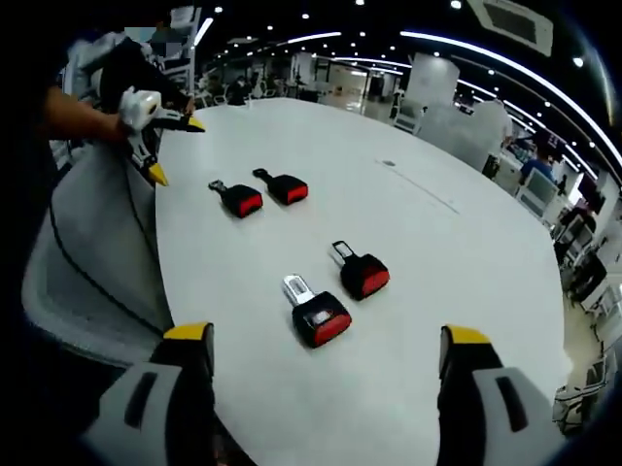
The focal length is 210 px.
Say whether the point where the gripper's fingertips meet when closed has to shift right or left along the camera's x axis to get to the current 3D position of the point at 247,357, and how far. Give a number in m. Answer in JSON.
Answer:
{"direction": "left", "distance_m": 0.078}

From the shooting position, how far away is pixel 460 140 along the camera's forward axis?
3.436 ft

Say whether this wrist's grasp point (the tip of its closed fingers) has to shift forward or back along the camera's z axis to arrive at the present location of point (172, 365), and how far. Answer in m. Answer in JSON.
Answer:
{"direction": "back", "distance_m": 0.066}

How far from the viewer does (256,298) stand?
0.781ft

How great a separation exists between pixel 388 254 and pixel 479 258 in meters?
0.217

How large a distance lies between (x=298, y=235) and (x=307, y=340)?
0.591 feet

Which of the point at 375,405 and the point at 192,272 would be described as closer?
the point at 375,405

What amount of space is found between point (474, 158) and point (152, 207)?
59.88 inches

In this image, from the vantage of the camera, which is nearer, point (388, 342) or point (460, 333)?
point (460, 333)

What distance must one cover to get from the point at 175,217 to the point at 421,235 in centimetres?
49.4

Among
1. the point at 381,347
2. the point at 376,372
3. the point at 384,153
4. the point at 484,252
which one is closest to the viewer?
the point at 376,372

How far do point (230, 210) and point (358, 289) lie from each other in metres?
0.273

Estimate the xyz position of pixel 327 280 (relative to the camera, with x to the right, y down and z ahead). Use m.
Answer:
(0.012, 0.057, 0.270)

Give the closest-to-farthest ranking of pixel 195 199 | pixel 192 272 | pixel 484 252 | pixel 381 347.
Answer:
pixel 381 347 < pixel 192 272 < pixel 484 252 < pixel 195 199

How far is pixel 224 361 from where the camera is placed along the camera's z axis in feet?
0.560

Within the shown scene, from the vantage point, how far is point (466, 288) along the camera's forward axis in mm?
265

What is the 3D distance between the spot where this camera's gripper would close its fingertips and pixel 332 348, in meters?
0.092

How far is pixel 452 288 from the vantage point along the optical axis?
265 millimetres

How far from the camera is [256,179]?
48.6 cm

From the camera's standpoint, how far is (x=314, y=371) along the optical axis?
0.577 feet

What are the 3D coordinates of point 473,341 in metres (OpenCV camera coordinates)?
(0.086, 0.057, 0.078)

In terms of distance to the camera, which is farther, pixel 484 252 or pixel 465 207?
pixel 465 207

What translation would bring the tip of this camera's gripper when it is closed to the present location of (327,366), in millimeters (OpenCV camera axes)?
(5, 70, 55)

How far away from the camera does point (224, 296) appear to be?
23.4cm

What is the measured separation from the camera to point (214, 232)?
0.326m

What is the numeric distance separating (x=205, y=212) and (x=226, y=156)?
32.3 cm

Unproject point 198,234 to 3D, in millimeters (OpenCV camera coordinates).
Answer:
(-209, -5, 317)
